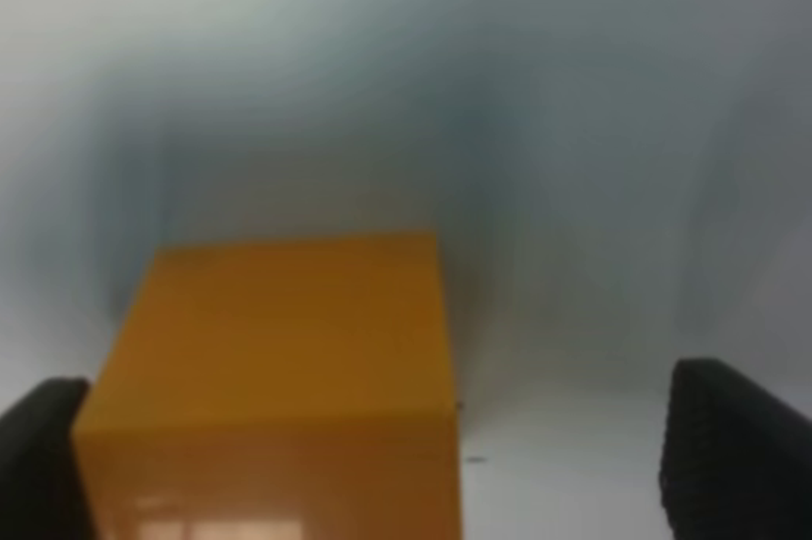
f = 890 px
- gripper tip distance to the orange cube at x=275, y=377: 1in
